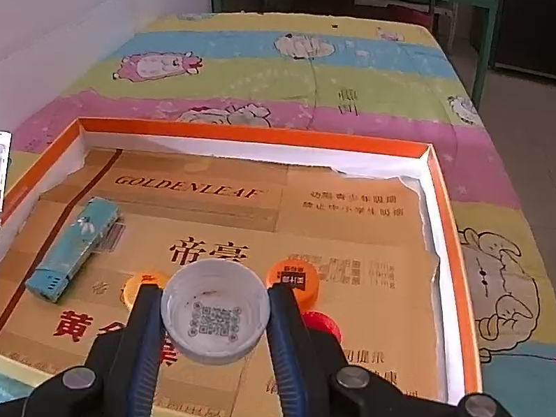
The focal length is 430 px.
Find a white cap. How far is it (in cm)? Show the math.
Pixel: (216, 303)
Edges: (214, 258), (214, 364)
Apparent size = 364 - 258 = 106 px
Physical size ≈ 3.0 cm
Distance from the camera = focal length × physical size / apparent size = 430 × 3.0 / 106 = 12.2 cm
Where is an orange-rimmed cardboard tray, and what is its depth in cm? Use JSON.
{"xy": [355, 205], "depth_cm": 29.3}
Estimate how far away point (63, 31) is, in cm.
51.0
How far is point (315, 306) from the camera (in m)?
0.23
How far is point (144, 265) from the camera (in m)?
0.26
